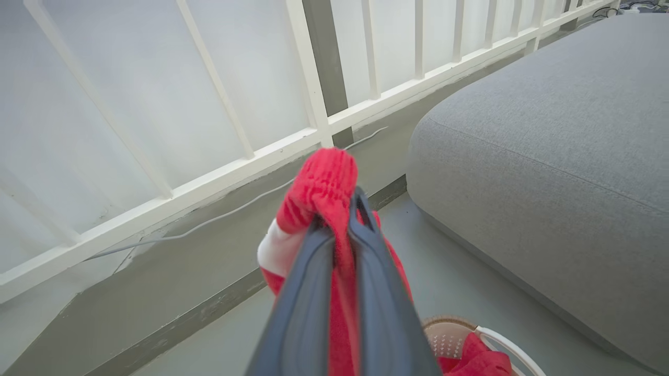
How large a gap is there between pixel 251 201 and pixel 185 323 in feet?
1.13

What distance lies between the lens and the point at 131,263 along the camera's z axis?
67.2 centimetres

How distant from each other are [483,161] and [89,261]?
92.2cm

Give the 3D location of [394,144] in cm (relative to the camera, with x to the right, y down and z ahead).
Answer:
(21.2, -11.9, 88.1)

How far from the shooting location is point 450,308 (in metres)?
0.52

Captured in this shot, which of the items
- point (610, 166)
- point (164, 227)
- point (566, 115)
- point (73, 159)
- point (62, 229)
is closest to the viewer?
point (610, 166)

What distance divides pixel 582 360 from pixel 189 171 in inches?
39.79

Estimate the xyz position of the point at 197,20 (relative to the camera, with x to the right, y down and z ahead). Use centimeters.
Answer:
(-33.6, -39.4, 61.8)

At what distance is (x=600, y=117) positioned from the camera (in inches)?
13.74

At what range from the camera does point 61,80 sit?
531 millimetres

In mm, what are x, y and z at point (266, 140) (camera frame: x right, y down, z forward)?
(-227, -132, 873)

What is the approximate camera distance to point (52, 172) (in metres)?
0.58

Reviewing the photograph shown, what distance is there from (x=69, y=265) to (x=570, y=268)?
874mm

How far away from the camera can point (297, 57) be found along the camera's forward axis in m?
0.57

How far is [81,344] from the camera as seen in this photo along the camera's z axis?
505 millimetres

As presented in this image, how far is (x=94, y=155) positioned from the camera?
627 millimetres

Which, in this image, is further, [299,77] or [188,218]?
[188,218]

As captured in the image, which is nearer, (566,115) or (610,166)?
(610,166)

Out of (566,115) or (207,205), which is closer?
(566,115)

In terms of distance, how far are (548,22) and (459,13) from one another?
67.8 cm

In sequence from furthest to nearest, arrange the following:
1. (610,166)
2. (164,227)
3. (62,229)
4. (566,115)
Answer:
(164,227) → (62,229) → (566,115) → (610,166)

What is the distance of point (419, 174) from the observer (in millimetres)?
538

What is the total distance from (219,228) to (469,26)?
1142 millimetres
